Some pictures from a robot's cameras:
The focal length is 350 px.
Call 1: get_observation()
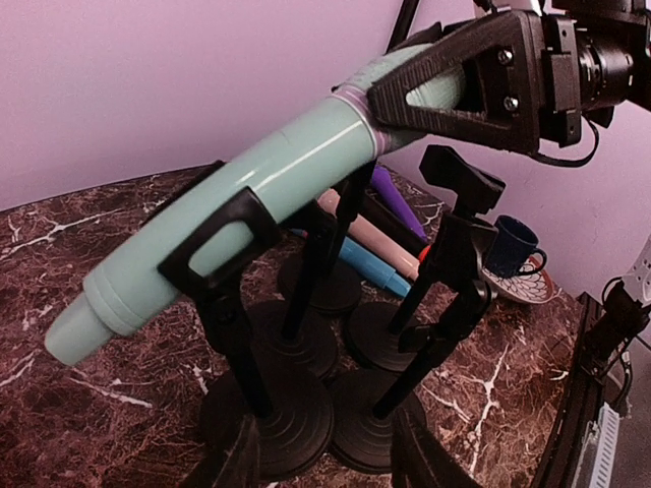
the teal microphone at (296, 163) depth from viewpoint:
0.129 m
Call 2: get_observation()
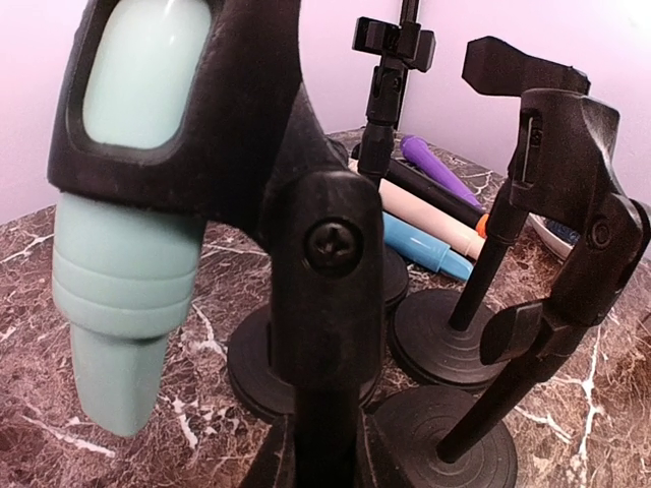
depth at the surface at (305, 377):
0.065 m
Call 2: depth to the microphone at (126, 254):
0.053 m
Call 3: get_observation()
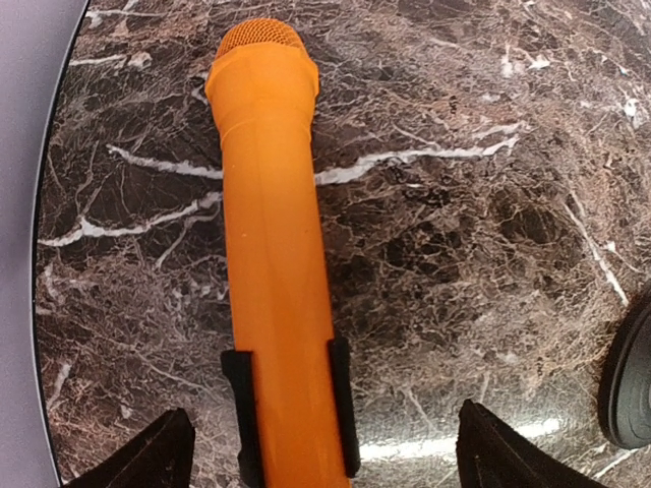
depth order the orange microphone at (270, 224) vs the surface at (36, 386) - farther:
The surface at (36, 386)
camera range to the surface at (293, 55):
0.123 m
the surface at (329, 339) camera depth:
0.104 m
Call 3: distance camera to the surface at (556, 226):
0.163 m
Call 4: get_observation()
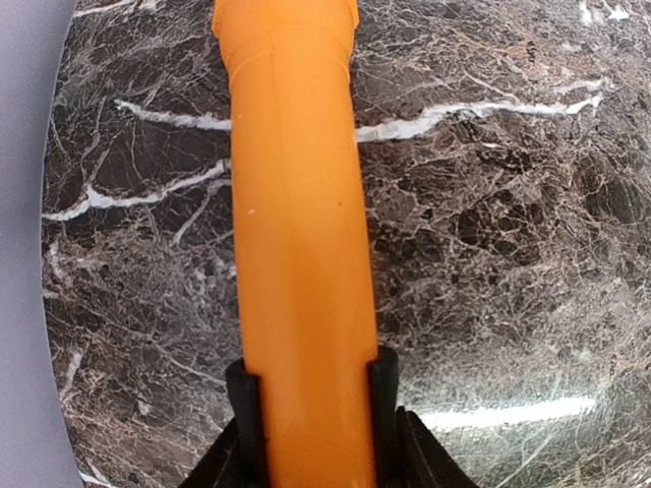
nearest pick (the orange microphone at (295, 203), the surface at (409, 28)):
The orange microphone at (295, 203)
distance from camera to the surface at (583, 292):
0.120 m
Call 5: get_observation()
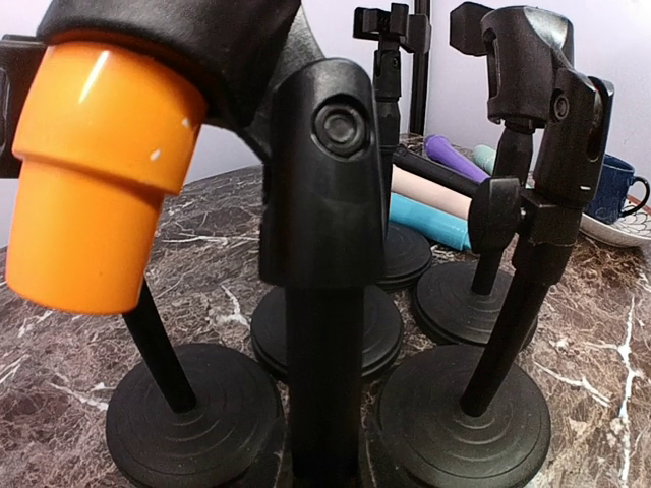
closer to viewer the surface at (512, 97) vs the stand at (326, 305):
The stand at (326, 305)
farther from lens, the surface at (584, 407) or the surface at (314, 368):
The surface at (584, 407)
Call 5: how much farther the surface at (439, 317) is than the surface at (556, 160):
0.152 m
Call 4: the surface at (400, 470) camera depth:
0.073 m
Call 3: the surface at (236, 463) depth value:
0.155 m
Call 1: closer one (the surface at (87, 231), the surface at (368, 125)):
The surface at (368, 125)
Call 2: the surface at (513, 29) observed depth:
0.549 m
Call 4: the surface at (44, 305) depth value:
0.147 m
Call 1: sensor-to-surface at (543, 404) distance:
0.366 m
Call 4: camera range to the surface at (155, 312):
0.139 m
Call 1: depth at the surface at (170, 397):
0.275 m
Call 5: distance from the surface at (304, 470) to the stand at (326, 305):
0.047 m
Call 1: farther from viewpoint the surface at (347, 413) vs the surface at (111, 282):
The surface at (347, 413)
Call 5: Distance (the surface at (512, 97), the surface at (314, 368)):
0.115 m
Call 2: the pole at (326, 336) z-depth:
0.062 m
